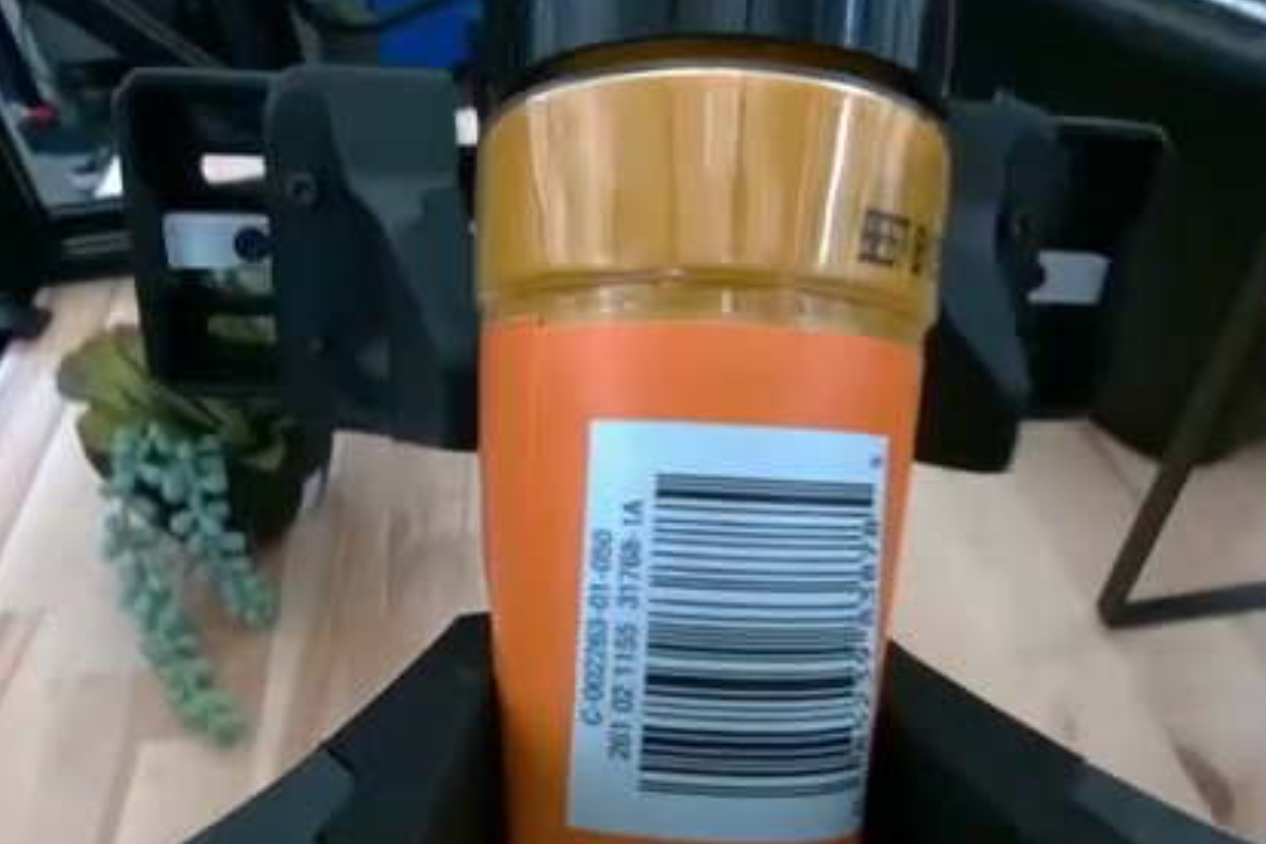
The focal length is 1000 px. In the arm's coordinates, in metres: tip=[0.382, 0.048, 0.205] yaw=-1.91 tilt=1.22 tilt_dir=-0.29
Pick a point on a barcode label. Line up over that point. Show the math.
Barcode label: at (729, 652)
Spot straight below the gripper: (675, 670)
Gap right in the image ≈ 0.005 m
Gap up in the image ≈ -0.020 m
Image right, in the arm's axes = (cos(yaw), sin(yaw)) = (cos(-1.91), sin(-1.91)) = (-0.333, -0.943)
Image up, in the arm's axes = (-sin(yaw), cos(yaw)) = (0.943, -0.333)
Move = gap right · image right + gap up · image up = 0.005 · (-0.333, -0.943) + (-0.020) · (0.943, -0.333) = (-0.021, 0.002) m
New position = tip + move = (0.382, 0.048) + (-0.021, 0.002) = (0.361, 0.050) m
Distance to move = √((-0.021)² + 0.002²) = 0.021 m
Lined up before the move (within 0.02 m)? 0.021 ≥ 0.02, so no
